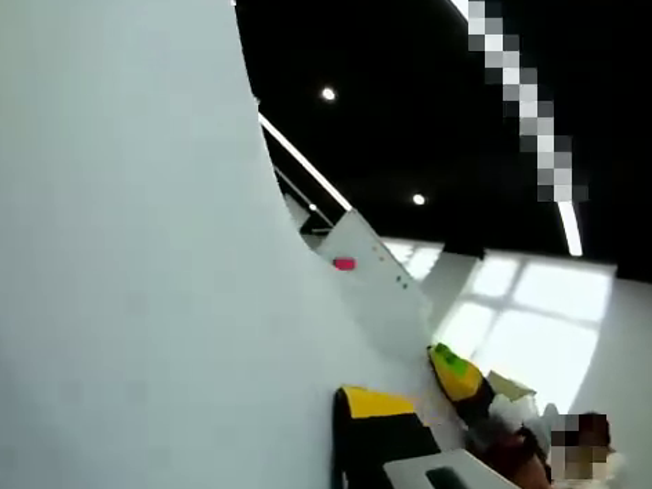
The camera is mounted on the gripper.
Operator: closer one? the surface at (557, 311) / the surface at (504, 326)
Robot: The surface at (557, 311).
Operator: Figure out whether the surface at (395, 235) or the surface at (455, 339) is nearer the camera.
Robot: The surface at (455, 339).
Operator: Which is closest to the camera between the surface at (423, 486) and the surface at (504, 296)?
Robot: The surface at (423, 486).
